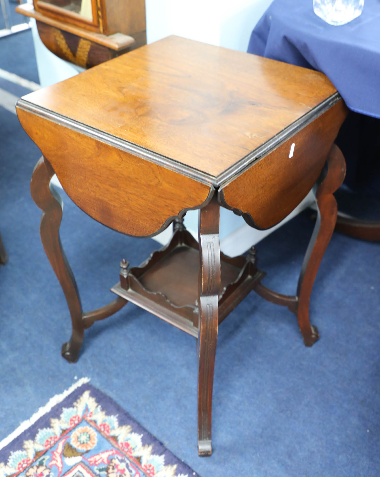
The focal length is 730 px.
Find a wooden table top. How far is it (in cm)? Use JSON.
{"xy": [187, 103], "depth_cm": 140.9}
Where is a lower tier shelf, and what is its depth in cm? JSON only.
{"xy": [181, 281], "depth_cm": 178.5}
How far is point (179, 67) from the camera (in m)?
1.548
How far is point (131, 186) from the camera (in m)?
1.336
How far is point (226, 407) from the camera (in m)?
1.684
